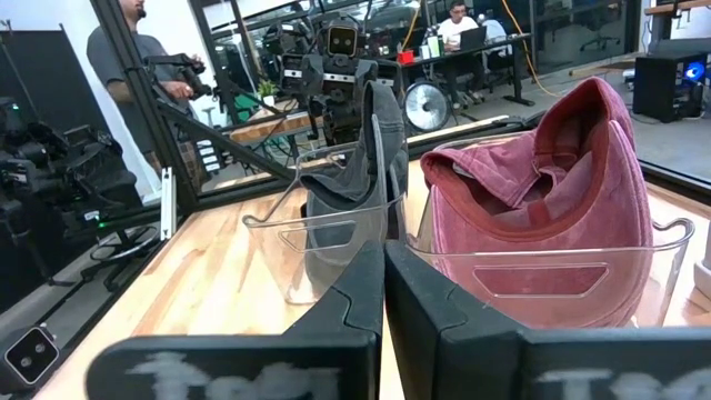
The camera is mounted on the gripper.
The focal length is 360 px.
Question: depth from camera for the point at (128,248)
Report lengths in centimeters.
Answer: Close to 266.5 centimeters.

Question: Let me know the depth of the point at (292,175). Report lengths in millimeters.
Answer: 763 millimeters from the camera.

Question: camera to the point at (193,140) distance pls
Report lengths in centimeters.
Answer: I'd say 75.4 centimeters.

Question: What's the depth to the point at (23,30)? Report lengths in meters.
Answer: I'd say 2.685 meters.

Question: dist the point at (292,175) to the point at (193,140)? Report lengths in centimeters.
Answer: approx 21.8 centimeters

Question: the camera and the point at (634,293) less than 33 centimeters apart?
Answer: Yes.

